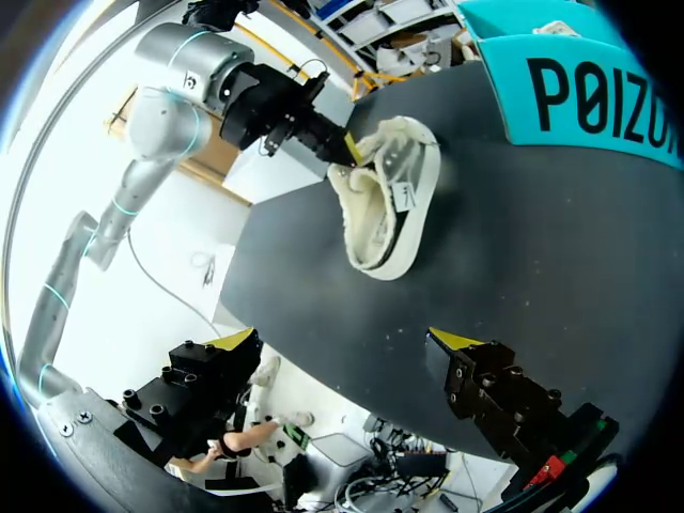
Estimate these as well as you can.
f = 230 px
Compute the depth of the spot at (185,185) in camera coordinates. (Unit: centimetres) ~120 centimetres
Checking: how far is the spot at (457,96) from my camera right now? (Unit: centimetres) ~31 centimetres
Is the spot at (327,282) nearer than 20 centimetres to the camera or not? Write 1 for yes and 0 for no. 0
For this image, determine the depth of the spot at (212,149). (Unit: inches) ~46 inches
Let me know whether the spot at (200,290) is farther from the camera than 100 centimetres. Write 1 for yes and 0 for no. 1
